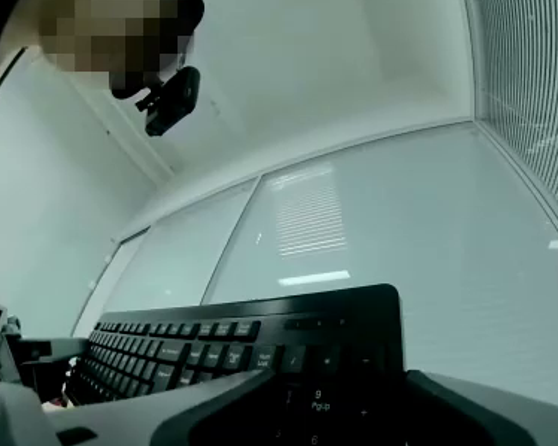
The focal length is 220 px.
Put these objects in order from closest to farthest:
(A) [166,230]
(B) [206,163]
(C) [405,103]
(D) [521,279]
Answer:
(D) [521,279] < (C) [405,103] < (A) [166,230] < (B) [206,163]

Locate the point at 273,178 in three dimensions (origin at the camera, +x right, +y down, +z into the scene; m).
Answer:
(-0.036, -0.279, 1.442)

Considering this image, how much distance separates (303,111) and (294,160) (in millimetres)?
319

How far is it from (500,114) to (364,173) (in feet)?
2.15

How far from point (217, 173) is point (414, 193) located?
171.2 cm

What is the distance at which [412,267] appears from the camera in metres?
0.53

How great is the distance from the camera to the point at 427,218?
614 millimetres

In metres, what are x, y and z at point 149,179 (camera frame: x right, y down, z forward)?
(-1.992, -0.695, 3.469)

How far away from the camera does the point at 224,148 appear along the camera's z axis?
1907 millimetres

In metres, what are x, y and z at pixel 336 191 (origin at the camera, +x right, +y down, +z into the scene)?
(0.248, -0.144, 0.982)

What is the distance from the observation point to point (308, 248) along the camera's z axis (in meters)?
0.81

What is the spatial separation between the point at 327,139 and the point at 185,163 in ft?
5.42

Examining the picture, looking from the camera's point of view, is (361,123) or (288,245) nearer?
(288,245)

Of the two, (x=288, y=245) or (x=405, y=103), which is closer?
(x=288, y=245)

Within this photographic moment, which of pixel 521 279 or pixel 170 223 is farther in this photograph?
pixel 170 223

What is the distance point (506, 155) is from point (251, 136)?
1562 millimetres

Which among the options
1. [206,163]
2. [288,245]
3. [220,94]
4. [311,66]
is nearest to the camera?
[288,245]

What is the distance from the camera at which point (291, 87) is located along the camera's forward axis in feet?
4.41

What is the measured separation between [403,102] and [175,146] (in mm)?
2127

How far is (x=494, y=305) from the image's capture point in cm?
33.3

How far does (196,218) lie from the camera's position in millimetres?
1671

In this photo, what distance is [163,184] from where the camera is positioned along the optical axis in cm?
335.4

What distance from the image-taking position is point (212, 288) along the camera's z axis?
96.0 cm
